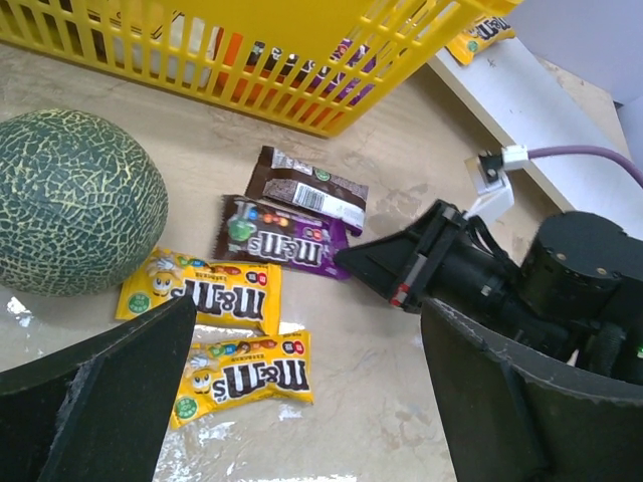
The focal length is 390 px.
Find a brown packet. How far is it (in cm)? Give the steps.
Location: (284, 180)
Endpoints: (254, 169), (364, 210)
Size in the image = √((364 − 254)² + (210 − 169)²) = 117 px
True size ≈ 12.2 cm
Distance = focal length × true size / size in the image = 390 × 12.2 / 117 = 40.7 cm
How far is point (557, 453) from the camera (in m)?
0.06
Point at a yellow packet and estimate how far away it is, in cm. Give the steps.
Location: (237, 295)
Endpoints: (197, 323), (203, 260)
Size in the image = √((203 − 197)² + (323 − 260)²) = 63 px
True size ≈ 5.2 cm
Distance = focal length × true size / size in the image = 390 × 5.2 / 63 = 32.2 cm
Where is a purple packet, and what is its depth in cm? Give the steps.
Location: (257, 231)
Endpoints: (220, 226), (347, 246)
Size in the image = √((347 − 220)² + (246 − 226)²) = 129 px
True size ≈ 12.7 cm
Distance = focal length × true size / size in the image = 390 × 12.7 / 129 = 38.4 cm
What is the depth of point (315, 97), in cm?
37.1
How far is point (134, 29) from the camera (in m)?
0.31
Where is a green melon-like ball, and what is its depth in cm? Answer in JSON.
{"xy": [83, 195], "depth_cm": 21.1}
